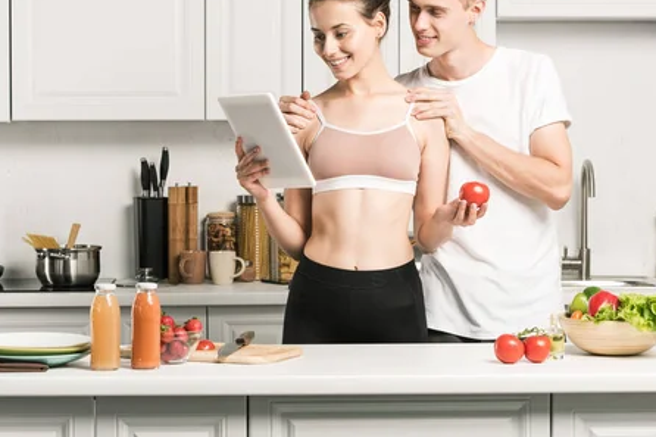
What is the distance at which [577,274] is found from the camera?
472cm

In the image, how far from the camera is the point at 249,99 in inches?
98.6

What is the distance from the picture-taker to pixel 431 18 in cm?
304

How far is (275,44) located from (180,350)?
2.05m

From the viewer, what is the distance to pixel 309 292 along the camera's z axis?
9.78 feet

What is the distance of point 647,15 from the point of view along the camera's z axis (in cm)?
446

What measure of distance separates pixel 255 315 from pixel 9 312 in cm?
87

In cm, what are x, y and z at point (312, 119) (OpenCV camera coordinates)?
(-4, -25, 299)

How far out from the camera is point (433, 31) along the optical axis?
303 cm

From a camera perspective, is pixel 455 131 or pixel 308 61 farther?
pixel 308 61

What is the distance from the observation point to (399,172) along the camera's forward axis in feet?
9.70

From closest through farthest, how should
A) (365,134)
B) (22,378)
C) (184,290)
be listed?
1. (22,378)
2. (365,134)
3. (184,290)

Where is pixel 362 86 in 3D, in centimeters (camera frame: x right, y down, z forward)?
(9, -33, 299)

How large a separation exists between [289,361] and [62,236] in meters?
2.39

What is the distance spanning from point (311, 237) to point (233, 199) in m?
1.78

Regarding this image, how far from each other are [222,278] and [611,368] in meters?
2.14

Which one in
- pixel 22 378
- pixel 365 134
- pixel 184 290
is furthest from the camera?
pixel 184 290

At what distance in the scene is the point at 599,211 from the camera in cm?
486

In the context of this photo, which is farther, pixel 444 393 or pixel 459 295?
pixel 459 295

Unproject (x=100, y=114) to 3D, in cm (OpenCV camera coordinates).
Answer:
(-84, -39, 439)

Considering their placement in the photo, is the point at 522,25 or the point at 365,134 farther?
the point at 522,25

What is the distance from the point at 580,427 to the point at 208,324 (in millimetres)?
1925

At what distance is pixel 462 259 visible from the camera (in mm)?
3087
